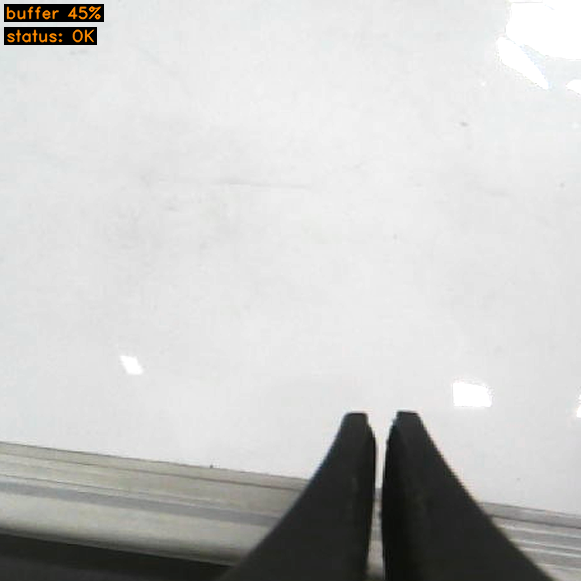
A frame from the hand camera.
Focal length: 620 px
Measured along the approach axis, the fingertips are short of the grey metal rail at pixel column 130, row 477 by 3.6 cm.
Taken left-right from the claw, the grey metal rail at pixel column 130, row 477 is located 6.3 cm to the left.
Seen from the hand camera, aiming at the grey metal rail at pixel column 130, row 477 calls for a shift down.
